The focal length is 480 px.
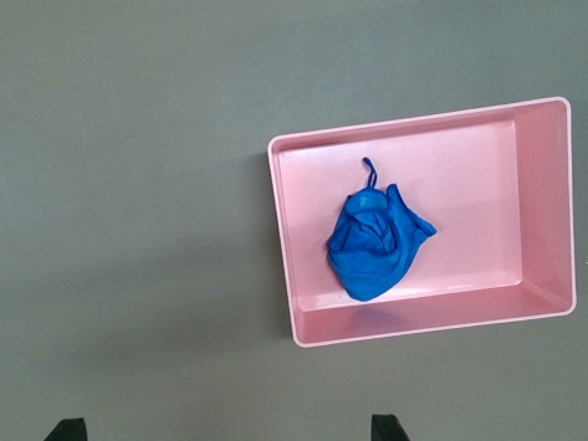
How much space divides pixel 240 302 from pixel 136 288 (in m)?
0.14

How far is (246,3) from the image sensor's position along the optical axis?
596 millimetres

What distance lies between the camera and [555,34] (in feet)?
2.01

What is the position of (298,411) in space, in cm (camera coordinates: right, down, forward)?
(0.6, 26.8, 65.9)

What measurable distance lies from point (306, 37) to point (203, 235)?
278mm

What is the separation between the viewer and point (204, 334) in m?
0.64

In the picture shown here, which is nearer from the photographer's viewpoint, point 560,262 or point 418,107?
point 560,262

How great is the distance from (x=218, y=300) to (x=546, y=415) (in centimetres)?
48.1

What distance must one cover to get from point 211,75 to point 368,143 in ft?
0.70

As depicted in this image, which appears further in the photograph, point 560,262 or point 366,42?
point 366,42

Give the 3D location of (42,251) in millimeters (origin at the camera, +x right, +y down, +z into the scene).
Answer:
(-338, 42, 622)

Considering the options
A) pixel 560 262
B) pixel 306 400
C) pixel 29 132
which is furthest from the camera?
pixel 306 400

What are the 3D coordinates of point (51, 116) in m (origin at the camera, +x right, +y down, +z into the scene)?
(-0.311, -0.134, 0.603)

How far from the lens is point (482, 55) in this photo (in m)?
0.61

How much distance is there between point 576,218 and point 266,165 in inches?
15.84

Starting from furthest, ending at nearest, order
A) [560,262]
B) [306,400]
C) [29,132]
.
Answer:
[306,400] → [29,132] → [560,262]

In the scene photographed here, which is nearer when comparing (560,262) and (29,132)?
(560,262)

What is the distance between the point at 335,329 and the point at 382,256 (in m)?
0.11

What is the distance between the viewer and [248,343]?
0.65m

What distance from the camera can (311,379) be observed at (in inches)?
25.76

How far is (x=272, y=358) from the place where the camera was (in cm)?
64.9

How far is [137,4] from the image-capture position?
0.59 m

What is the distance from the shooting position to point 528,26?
2.001 ft
